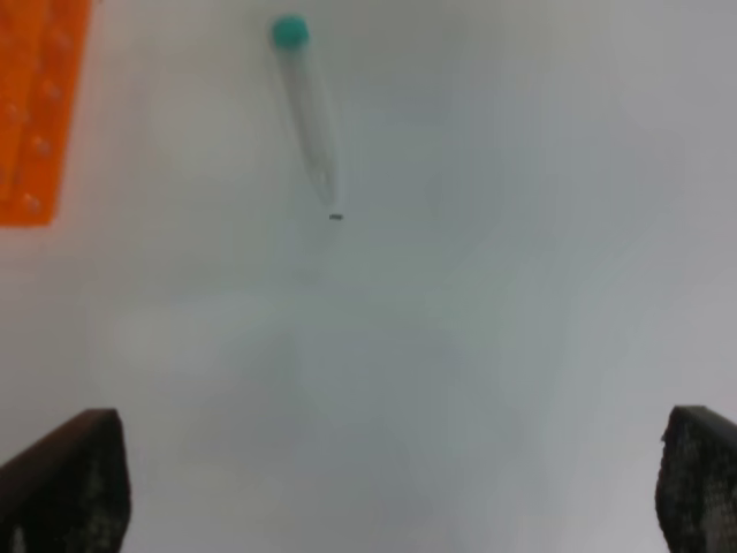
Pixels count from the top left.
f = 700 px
Which of these is closer to the viewer: the surface at (493, 532) or the surface at (151, 166)? Reply in plain English.
=> The surface at (493, 532) sits closer.
What's the distance to the rack seen at (33, 105) from the camera position? Roughly is fine. Reply in plain English.
=> Approximately 0.39 m.
Please compute the straight-line distance between the rack seen at (33, 105) and the surface at (484, 216). Roughly is fine. Reply in plain English.
=> 0.26 m or so.
From this vantage point, how far off is the surface at (266, 122)? Roughly is fine. Reply in plain English.
=> Roughly 0.42 m.
What distance separates the surface at (151, 166) from the surface at (329, 459)? Roughly is fine. Reply in plain English.
=> Roughly 0.20 m.
